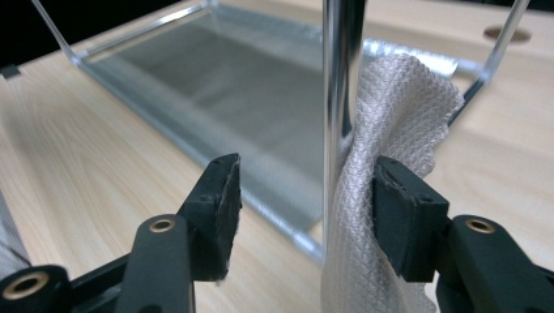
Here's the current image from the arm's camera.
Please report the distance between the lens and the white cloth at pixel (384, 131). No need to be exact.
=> About 10 cm from the camera.
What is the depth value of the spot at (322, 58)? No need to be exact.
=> Estimated at 36 cm.
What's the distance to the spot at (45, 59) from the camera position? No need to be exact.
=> It's 46 cm away.
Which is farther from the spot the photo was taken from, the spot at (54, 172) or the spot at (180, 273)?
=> I'd go with the spot at (54, 172).
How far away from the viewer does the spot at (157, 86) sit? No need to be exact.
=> The camera is 36 cm from the spot at (157, 86).
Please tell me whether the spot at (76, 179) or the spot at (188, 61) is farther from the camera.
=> It's the spot at (188, 61).
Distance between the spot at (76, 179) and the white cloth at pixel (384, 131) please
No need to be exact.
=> About 27 cm apart.
